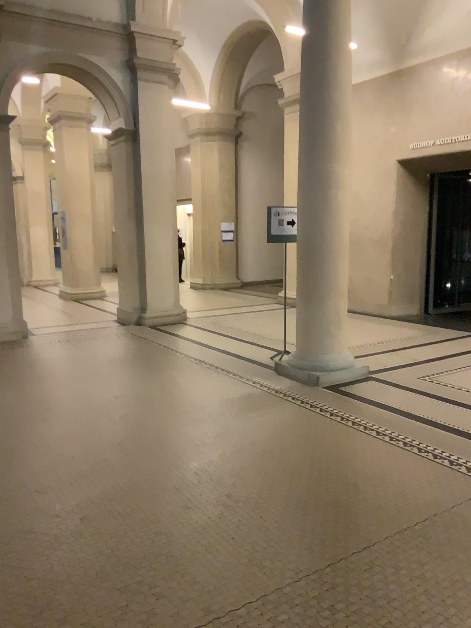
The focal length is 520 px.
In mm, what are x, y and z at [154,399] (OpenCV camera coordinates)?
(-714, 829, 4656)

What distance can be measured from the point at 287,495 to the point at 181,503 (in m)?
0.60

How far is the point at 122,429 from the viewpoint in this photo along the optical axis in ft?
13.1

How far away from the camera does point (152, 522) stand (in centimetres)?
273

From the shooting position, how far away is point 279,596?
2.19 m

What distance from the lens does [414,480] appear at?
316cm

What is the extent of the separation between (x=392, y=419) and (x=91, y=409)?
98.1 inches

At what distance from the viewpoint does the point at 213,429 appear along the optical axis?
4012 millimetres

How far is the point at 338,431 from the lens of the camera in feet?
12.9

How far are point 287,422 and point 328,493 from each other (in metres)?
1.16

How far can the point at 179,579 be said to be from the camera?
2305 millimetres

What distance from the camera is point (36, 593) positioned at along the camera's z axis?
2.23 metres

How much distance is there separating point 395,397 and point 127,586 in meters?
3.12

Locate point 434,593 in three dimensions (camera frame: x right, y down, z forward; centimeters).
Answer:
(85, 121, 221)

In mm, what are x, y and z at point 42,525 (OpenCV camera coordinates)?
(-1009, 1141, 2729)

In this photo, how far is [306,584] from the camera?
227cm
